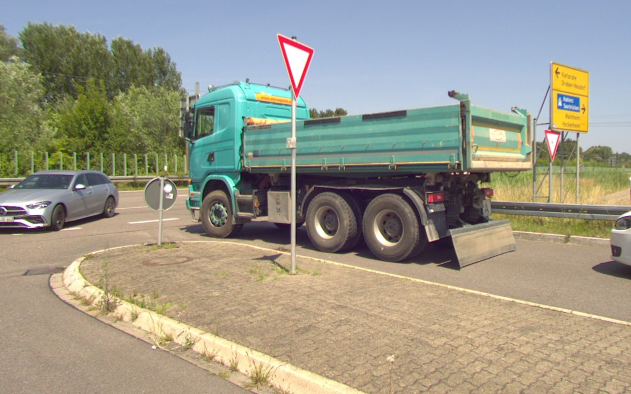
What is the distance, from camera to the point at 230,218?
35.3 ft

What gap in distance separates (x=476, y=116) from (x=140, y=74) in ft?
237

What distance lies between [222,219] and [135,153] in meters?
22.9

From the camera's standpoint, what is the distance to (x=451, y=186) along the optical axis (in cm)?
796

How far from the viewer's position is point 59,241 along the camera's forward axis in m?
11.0

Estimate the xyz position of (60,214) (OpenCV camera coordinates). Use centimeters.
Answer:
(-645, 43, 1275)

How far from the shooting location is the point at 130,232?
41.0 ft

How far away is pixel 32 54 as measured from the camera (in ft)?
204

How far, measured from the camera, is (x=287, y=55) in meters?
5.95

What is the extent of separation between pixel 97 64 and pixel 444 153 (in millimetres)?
70276

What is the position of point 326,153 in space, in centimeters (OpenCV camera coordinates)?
(21, -75, 862)

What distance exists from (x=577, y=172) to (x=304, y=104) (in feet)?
23.5

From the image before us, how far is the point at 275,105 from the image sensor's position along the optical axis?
11290 mm

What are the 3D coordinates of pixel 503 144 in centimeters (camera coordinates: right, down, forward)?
(310, -84, 795)

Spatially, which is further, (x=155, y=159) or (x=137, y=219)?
(x=155, y=159)

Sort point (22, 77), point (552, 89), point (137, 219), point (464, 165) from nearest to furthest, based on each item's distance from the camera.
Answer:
point (464, 165), point (552, 89), point (137, 219), point (22, 77)

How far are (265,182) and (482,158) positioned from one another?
186 inches

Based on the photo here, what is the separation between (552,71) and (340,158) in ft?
20.4

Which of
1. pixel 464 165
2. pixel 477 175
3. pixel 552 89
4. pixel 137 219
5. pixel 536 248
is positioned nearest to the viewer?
pixel 464 165

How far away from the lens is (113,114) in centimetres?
3296

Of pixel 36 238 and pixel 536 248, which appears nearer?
pixel 536 248

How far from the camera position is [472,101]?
6784 mm

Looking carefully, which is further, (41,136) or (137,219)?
(41,136)
